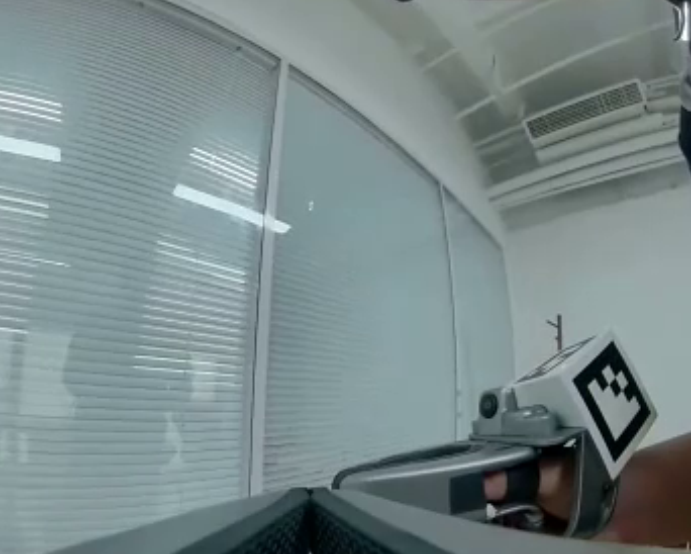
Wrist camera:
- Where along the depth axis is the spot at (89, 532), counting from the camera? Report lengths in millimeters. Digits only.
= 328
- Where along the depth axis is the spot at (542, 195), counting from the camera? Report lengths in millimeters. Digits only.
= 2322
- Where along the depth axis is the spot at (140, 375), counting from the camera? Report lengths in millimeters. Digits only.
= 508
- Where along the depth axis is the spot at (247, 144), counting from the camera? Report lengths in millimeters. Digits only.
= 865
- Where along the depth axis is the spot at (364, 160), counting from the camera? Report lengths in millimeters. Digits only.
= 1273
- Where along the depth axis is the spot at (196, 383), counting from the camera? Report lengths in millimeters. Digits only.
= 586
